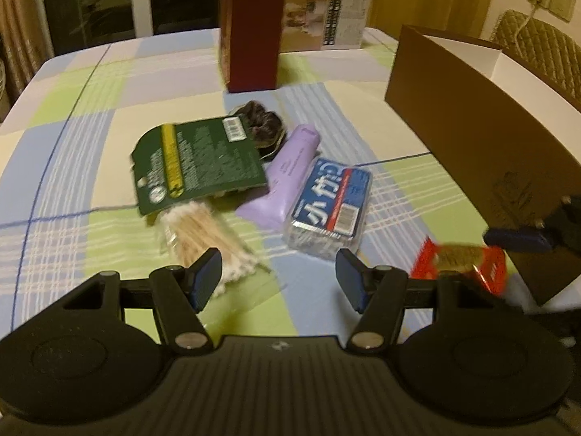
With the gripper at the image centre, which of its sides is less likely to bump the green card pack, left or right?
Right.
Measuring sideways from the green card pack, which edge of the frame, left or right, could a ruler reach only in the longest distance?
Right.
